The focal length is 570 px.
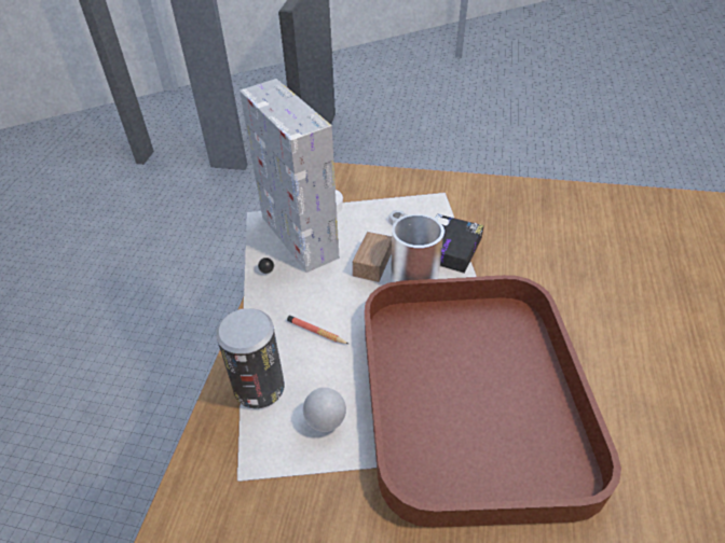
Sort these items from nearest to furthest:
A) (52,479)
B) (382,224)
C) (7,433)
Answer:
(382,224) < (52,479) < (7,433)

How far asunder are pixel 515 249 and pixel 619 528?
0.421 m

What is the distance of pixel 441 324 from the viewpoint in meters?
0.789

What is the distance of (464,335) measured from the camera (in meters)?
0.776

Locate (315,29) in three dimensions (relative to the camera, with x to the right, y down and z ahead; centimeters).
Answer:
(-17.5, -89.8, 209.8)

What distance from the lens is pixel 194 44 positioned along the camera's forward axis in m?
1.955

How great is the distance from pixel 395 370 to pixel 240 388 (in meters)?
0.200

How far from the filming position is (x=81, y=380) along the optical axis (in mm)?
1584

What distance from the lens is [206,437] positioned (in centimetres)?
67.3

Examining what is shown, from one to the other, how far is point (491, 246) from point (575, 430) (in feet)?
1.063

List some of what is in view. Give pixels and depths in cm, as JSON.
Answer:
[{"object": "box", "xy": [459, 241], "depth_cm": 87.0}, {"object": "can", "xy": [251, 358], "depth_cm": 62.3}, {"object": "pen", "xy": [315, 330], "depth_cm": 77.7}, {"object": "tray", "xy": [482, 406], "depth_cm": 69.8}]

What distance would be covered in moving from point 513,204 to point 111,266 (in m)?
1.472

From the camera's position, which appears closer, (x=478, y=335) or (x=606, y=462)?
(x=606, y=462)

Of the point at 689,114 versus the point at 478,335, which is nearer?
the point at 478,335

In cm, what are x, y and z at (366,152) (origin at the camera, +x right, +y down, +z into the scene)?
(1.4, -49.9, 238.5)

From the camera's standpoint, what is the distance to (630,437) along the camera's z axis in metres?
0.675

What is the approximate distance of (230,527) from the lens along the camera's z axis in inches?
23.59

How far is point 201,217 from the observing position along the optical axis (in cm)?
210.4
